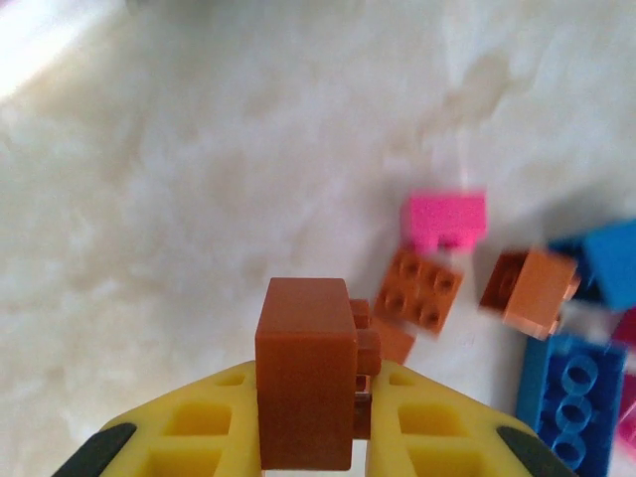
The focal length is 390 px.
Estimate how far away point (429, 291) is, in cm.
17.2
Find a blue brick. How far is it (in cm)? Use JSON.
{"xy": [571, 388], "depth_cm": 16.4}
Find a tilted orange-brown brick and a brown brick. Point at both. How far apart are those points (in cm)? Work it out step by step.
Tilted orange-brown brick: pixel (532, 288), depth ≈ 15.8 cm
Brown brick: pixel (306, 382), depth ≈ 7.3 cm
Difference in the image plane ≈ 9.1 cm
Depth difference = 15.8 - 7.3 = 8.5 cm
Total distance = √(difference in the image plane² + depth difference²) = √(9.1² + 8.5²) = 12.5 cm
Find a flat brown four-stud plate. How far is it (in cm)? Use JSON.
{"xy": [419, 288], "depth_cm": 17.2}
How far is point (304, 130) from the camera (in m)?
0.203
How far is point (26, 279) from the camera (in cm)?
21.1
